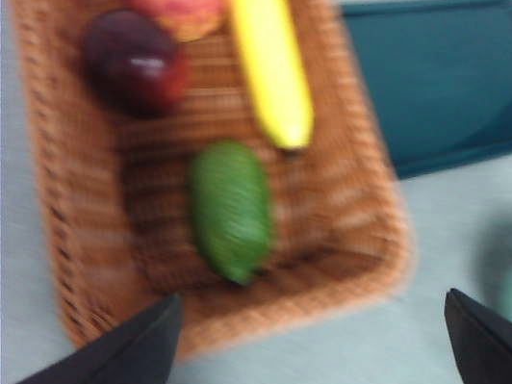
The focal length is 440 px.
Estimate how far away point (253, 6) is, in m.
0.299
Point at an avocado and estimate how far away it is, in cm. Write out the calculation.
Pixel: (228, 210)
Edges: (223, 141), (239, 283)
Size in the image = sqrt((239 - 223)^2 + (283 - 141)^2) = 143 px
Real size ≈ 8.8 cm
Distance = focal length * real size / size in the image = 440 * 8.8 / 143 = 27.1 cm
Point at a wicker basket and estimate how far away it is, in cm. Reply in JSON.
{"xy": [58, 255], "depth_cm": 22.1}
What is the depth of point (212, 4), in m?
0.286
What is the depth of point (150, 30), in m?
0.261
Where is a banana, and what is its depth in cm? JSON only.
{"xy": [269, 59], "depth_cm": 30.0}
